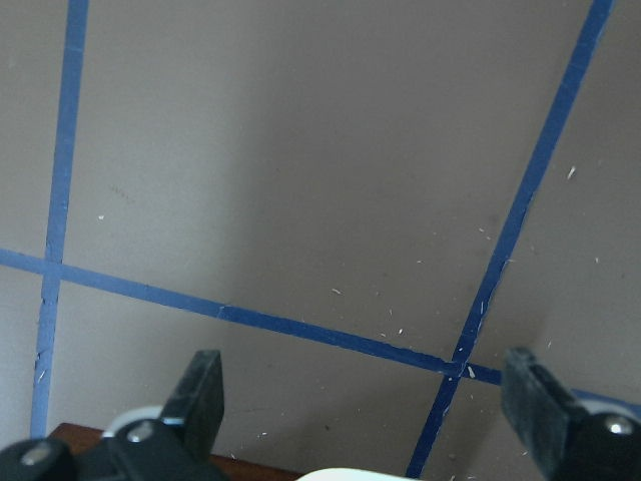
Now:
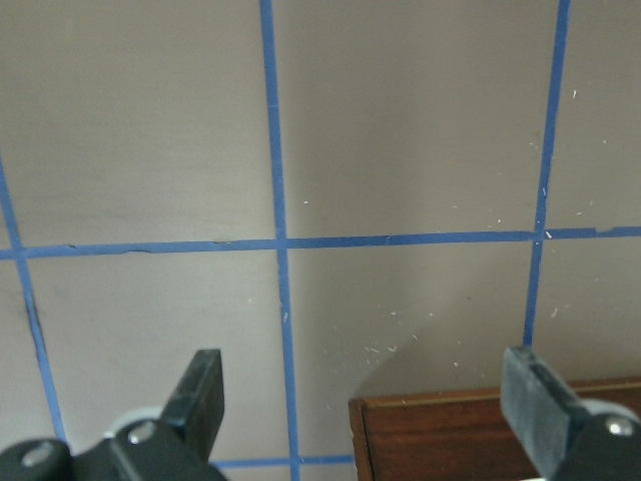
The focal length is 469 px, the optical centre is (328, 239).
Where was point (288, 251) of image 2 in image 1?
[64, 283]
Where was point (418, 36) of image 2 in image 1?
out of view
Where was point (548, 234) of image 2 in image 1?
[470, 371]
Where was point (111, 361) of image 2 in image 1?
out of view
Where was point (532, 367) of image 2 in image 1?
on the gripper
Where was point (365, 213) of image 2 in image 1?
[194, 261]
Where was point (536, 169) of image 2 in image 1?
[477, 271]
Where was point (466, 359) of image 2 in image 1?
out of view
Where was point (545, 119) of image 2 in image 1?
[512, 198]
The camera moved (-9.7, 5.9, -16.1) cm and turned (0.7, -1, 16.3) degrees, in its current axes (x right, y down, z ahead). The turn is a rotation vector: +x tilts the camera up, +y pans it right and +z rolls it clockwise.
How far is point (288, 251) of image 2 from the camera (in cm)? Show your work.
Match in image 1: (64, 283)
Lens distortion: small
Without the rotation = (64, 283) rotated by (-0.7, 1, -16.3) degrees = (98, 359)
Shift in x = 98 - 288 = -190 px
Pixels from centre = 98 - 328 = -230 px
Depth = (focal length * move right - pixels from centre * move ahead) / shift = (469 * (-9.7) - (-230) * (-16.1)) / (-190) = (-4549.3 - 3703) / (-190) = -8252.3 / (-190) = 43.4 cm
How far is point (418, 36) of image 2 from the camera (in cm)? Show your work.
Match in image 1: out of view, so can't triangulate
Depth by eye ≈ 38.3 cm
